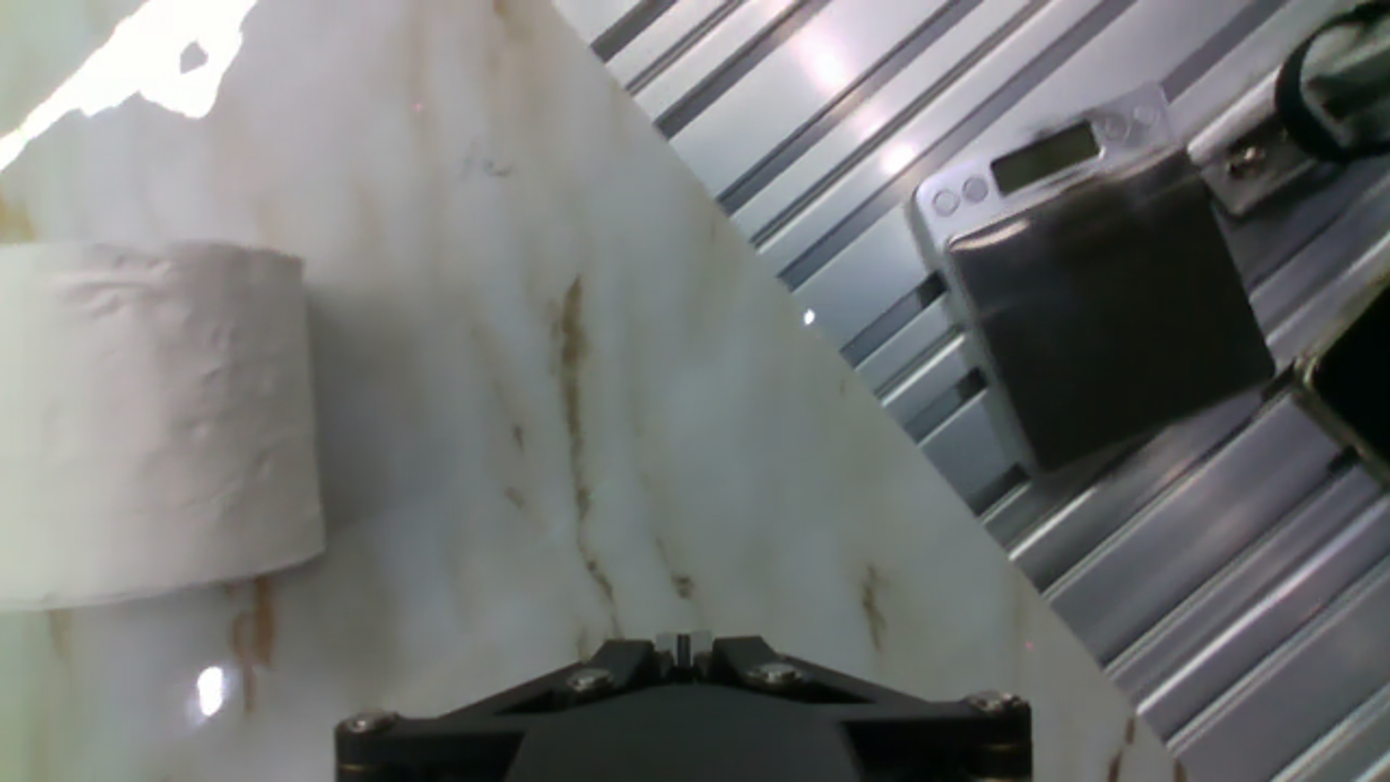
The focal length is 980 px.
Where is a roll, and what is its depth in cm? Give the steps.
Pixel: (157, 398)
Endpoints: (162, 246), (162, 591)
Size in pixels = 591 - 246 = 345 px
Physical size ≈ 10.5 cm
Depth = focal length · physical size / size in pixels = 980 · 10.5 / 345 = 29.8 cm
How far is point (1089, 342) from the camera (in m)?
0.383
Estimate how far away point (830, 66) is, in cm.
39.7
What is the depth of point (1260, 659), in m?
0.398
